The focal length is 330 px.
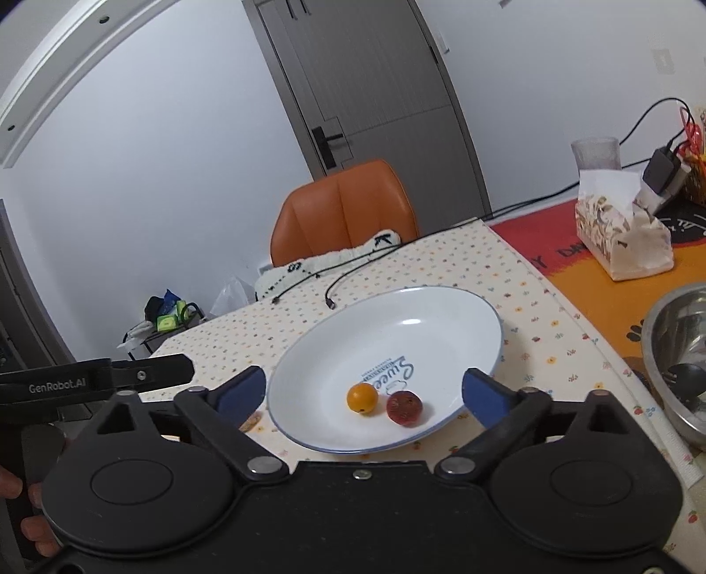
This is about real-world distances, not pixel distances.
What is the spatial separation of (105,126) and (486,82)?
2.237 meters

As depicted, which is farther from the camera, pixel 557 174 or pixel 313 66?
pixel 313 66

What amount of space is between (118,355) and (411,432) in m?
2.816

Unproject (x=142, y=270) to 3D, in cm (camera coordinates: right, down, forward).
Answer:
(-148.1, -14.6, 185.8)

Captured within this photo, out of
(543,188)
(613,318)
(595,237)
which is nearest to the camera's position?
(613,318)

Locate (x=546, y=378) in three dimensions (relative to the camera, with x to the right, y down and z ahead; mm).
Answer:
(140, 66, 218)

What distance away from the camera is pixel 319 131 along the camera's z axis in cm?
159.0

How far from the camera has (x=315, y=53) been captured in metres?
1.410

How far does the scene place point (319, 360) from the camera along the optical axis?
13.05 inches

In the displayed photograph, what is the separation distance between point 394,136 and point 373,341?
1555mm

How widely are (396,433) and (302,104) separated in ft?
5.683

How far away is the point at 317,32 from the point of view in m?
1.358

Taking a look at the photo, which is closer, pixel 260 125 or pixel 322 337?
pixel 322 337

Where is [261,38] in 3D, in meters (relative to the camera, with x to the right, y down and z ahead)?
(-0.556, -1.385, 1.346)

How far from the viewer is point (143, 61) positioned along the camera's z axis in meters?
1.310

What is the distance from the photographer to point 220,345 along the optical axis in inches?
20.05

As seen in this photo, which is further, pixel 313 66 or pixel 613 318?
pixel 313 66

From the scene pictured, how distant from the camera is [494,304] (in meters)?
0.334

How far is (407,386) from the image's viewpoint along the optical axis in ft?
0.891

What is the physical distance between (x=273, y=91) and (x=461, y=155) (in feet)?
3.564

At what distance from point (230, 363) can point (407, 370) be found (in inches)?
10.94

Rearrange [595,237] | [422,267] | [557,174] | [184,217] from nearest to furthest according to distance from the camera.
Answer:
1. [595,237]
2. [422,267]
3. [557,174]
4. [184,217]

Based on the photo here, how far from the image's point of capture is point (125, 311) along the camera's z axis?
77.48 inches
